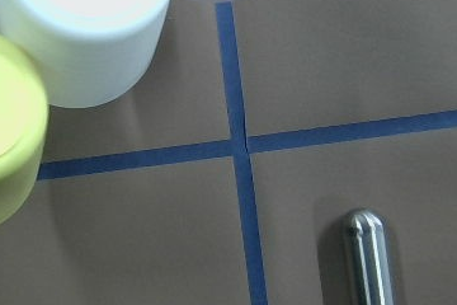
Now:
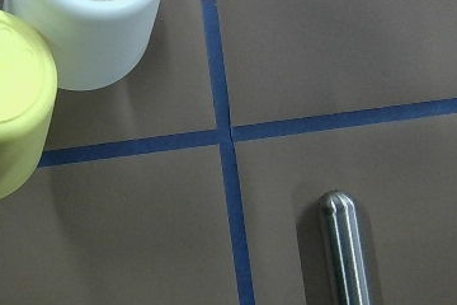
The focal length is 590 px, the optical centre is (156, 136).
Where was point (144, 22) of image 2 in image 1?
[146, 39]
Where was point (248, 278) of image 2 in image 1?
[263, 301]
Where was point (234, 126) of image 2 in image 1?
[249, 136]
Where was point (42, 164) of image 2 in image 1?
[41, 178]
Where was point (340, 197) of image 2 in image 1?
[366, 216]
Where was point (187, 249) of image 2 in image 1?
[197, 269]
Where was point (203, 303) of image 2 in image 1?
out of view
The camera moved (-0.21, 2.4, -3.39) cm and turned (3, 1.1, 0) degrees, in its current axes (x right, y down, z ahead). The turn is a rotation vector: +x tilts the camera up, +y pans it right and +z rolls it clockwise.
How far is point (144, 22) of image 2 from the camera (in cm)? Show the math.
Same point in image 1: (146, 39)
Lens distortion: small
With the camera's turn undone = (146, 39) rotated by (-3, -1.1, 0) degrees = (135, 70)
Disparity in y = 70 - 22 = 48 px
Pixels from centre = 70 - 136 = -66 px
Depth = (focal length × move down - pixels from centre × move ahead) / disparity = (590 × 2.4 - (-66) × (-3.39)) / 48 = (1416 - 223.74) / 48 = 1192.26 / 48 = 24.8 cm
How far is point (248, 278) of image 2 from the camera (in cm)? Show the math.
Same point in image 1: (263, 301)
Lens distortion: small
With the camera's turn undone = (263, 301) rotated by (-3, -1.1, 0) degrees = (253, 334)
Disparity in y = 334 - 278 = 56 px
Pixels from centre = 334 - 136 = 198 px
Depth = (focal length × move down - pixels from centre × move ahead) / disparity = (590 × 2.4 - 198 × (-3.39)) / 56 = (1416 - (-671.22)) / 56 = 2087.22 / 56 = 37.3 cm
